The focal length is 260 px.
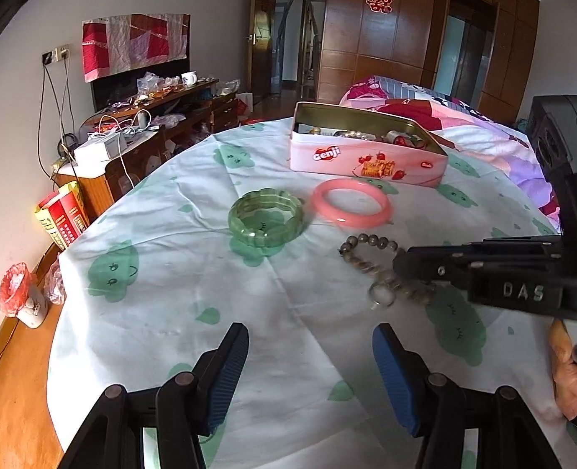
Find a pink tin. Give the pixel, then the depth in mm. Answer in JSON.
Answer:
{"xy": [367, 163], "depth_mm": 279}

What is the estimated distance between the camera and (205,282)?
0.16 metres

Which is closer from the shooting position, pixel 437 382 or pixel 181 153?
pixel 437 382

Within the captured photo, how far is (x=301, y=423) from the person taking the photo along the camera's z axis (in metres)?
0.09

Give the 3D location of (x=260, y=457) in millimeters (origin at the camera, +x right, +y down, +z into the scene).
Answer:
(-14, 93, 78)

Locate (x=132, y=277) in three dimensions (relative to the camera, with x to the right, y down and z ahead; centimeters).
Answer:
(-10.9, 2.6, 15.3)

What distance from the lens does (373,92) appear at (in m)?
1.19

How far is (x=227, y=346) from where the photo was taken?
3.54 inches

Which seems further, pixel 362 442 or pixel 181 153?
pixel 181 153

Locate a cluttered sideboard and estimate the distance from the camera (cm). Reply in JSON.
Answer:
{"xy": [148, 115], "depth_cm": 99.7}

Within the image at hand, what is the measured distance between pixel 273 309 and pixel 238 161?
20.6 centimetres

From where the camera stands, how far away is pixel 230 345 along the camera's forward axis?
0.09 metres

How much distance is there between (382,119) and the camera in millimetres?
375

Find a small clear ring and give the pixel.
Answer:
[381,295]

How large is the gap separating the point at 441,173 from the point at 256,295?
266mm

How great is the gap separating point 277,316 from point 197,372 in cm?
7.5

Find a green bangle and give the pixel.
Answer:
(267, 218)

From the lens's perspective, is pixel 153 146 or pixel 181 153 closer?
pixel 181 153

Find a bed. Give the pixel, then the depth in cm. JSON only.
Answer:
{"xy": [453, 111], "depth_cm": 73.8}

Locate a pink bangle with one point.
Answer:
(352, 203)

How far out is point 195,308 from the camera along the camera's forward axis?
0.14 metres

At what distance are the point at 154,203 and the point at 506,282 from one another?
0.27m

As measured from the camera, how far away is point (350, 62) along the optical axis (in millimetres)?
2453
